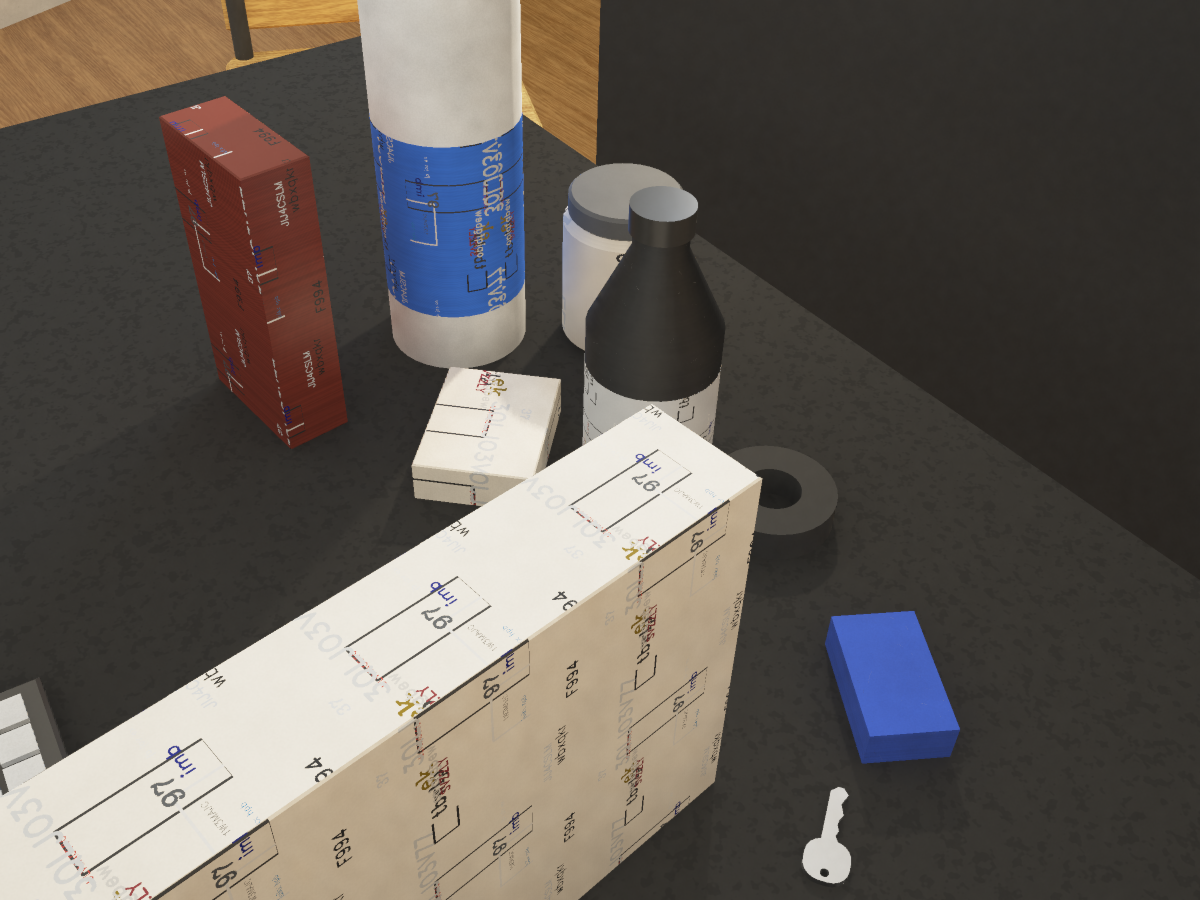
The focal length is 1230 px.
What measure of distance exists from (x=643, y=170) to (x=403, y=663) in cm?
47.2

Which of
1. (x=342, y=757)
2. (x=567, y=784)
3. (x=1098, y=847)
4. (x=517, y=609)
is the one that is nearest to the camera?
(x=342, y=757)

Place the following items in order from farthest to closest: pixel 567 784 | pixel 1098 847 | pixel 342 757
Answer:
pixel 1098 847 > pixel 567 784 > pixel 342 757

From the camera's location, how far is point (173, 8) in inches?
124.69

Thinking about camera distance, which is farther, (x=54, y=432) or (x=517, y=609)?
(x=54, y=432)

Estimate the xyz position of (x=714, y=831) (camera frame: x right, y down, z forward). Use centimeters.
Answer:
(5.1, 16.9, 54.3)

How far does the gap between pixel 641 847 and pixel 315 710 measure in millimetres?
229

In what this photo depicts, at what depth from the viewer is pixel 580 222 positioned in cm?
73.7

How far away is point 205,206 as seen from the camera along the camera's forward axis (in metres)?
0.65

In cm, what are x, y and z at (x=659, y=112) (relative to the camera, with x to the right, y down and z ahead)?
(6.3, -36.0, 130.9)

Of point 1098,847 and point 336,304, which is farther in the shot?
point 336,304

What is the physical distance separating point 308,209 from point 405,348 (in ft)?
0.54

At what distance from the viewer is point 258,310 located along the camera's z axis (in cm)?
66.1

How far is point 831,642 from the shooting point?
611mm

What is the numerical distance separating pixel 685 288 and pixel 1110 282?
528 mm

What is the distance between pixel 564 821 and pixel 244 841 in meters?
0.17

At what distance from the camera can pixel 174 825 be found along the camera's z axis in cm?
32.6

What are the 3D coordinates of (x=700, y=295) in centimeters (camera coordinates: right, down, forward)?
(4.5, -7.0, 55.3)

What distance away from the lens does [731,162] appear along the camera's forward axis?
124.4cm

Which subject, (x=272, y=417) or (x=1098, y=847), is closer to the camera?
(x=1098, y=847)

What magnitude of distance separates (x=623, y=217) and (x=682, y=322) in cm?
19.4

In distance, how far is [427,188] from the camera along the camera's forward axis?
2.286 ft

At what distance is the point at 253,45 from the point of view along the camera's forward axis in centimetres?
301.5
